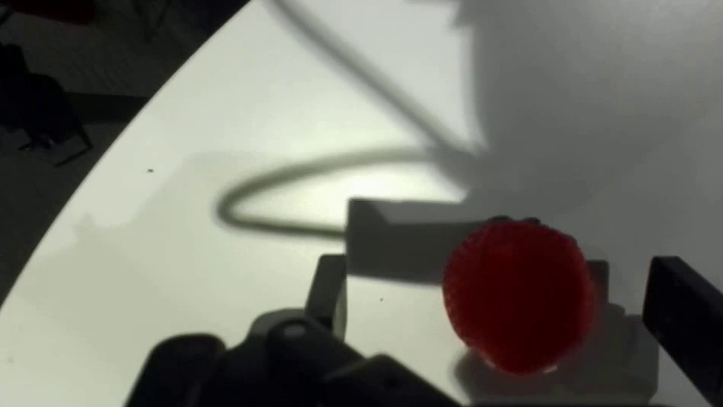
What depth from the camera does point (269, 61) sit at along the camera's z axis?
7.68 inches

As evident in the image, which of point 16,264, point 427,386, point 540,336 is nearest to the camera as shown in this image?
point 427,386

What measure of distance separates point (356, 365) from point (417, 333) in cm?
10.9

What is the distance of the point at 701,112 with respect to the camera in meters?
0.173

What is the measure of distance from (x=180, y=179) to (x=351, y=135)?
0.066m

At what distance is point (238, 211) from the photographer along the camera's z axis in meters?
0.207

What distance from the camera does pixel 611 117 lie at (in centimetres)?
17.8

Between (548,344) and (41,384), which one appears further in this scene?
(41,384)

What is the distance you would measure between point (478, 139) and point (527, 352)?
0.071 m

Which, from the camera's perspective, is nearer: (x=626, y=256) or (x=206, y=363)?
(x=206, y=363)

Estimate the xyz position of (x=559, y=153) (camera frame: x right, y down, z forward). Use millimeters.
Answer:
(66, -17, 183)

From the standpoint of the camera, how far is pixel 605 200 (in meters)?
0.183

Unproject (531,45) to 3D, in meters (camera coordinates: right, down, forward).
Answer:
(0.055, -0.051, 0.178)

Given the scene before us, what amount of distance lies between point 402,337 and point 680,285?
0.097 meters

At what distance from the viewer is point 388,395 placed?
88 mm

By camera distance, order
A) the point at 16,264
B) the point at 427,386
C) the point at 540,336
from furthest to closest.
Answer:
the point at 16,264 → the point at 540,336 → the point at 427,386

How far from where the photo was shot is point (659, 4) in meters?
0.169

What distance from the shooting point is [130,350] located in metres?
0.224

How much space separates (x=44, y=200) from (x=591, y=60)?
3.694 ft

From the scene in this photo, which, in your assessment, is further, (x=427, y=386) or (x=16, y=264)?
(x=16, y=264)

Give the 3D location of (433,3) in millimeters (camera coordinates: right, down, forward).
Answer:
(24, -66, 182)

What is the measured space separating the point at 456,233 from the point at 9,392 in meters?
0.193

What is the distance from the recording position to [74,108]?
1.020ft
